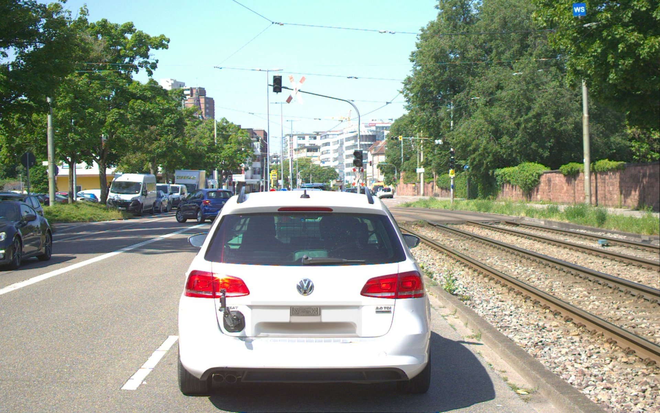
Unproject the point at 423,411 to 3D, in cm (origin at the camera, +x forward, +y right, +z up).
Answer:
(749, 61, -132)

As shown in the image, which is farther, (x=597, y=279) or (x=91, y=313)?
(x=597, y=279)

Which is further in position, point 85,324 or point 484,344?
point 85,324

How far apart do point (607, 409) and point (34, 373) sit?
441 cm

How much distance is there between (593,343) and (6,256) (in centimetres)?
1379

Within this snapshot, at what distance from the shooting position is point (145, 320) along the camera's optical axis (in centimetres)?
1281

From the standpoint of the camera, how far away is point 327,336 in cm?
729

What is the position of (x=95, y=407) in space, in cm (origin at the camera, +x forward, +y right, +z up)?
(789, -155, -136)

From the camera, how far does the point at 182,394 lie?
7726 mm

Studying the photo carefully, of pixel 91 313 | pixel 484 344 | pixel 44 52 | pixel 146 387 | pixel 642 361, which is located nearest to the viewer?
pixel 146 387

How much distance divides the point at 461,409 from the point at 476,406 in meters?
0.17

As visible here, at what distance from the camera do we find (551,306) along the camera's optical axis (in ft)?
47.9

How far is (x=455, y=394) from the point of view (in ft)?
28.0

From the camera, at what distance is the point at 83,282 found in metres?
18.0

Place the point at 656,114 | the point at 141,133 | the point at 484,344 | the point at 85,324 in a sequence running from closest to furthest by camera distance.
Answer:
the point at 484,344
the point at 85,324
the point at 656,114
the point at 141,133

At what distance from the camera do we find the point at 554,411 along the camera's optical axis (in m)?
7.93

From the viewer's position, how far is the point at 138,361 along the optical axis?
32.3 feet

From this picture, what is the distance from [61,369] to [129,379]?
2.19ft

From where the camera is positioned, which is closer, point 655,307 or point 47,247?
point 655,307

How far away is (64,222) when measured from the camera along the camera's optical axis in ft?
79.9

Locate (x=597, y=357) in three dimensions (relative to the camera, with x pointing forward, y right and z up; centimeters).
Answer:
(1037, 238, -136)

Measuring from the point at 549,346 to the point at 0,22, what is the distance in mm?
28523

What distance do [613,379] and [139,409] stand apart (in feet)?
12.1
